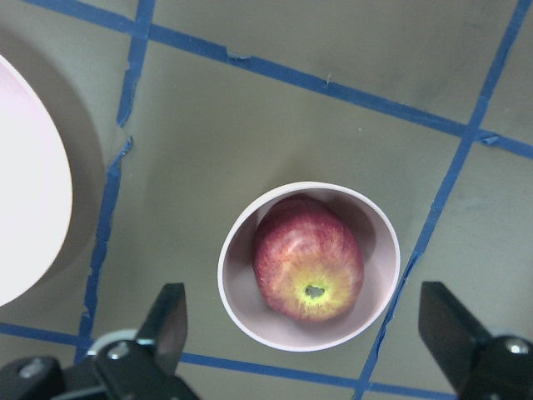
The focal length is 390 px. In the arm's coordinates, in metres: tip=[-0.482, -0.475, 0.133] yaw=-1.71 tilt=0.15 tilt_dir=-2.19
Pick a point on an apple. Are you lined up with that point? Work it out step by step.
Apple: at (306, 257)
Going straight down, the gripper lands at: (274, 219)
Gap right in the image: about 0.015 m
Gap up in the image: about -0.016 m
Image right, in the arm's axes = (cos(yaw), sin(yaw)) = (cos(-1.71), sin(-1.71)) = (-0.139, -0.990)
Image up, in the arm's axes = (-sin(yaw), cos(yaw)) = (0.990, -0.139)
Move = gap right * image right + gap up * image up = 0.015 * (-0.139, -0.990) + (-0.016) * (0.990, -0.139) = (-0.018, -0.013) m
Goal = tip + move = (-0.482, -0.475) + (-0.018, -0.013) = (-0.500, -0.488) m
Distance to move = sqrt((-0.018)^2 + (-0.013)^2) = 0.022 m
Lined up (within 0.02 m)? 0.022 >= 0.02, so no
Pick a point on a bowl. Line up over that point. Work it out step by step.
Bowl: at (263, 324)
Going straight down, the gripper lands at: (274, 219)
Gap right in the image: about -0.009 m
Gap up in the image: about -0.077 m
Image right, in the arm's axes = (cos(yaw), sin(yaw)) = (cos(-1.71), sin(-1.71)) = (-0.139, -0.990)
Image up, in the arm's axes = (-sin(yaw), cos(yaw)) = (0.990, -0.139)
Move = gap right * image right + gap up * image up = -0.009 * (-0.139, -0.990) + (-0.077) * (0.990, -0.139) = (-0.075, 0.020) m
Goal = tip + move = (-0.482, -0.475) + (-0.075, 0.020) = (-0.557, -0.455) m
Distance to move = sqrt((-0.075)^2 + 0.020^2) = 0.078 m
Lined up before moving (within 0.02 m)? 0.078 >= 0.02, so no
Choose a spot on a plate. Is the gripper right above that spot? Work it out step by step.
Plate: at (36, 182)
Going straight down, the gripper lands at: (274, 219)
Gap right in the image: about -0.155 m
Gap up in the image: about 0.024 m
Image right, in the arm's axes = (cos(yaw), sin(yaw)) = (cos(-1.71), sin(-1.71)) = (-0.139, -0.990)
Image up, in the arm's axes = (-sin(yaw), cos(yaw)) = (0.990, -0.139)
Move = gap right * image right + gap up * image up = -0.155 * (-0.139, -0.990) + 0.024 * (0.990, -0.139) = (0.045, 0.150) m
Goal = tip + move = (-0.482, -0.475) + (0.045, 0.150) = (-0.437, -0.325) m
Distance to move = sqrt(0.045^2 + 0.150^2) = 0.157 m
Lined up (within 0.02 m)? 0.157 >= 0.02, so no
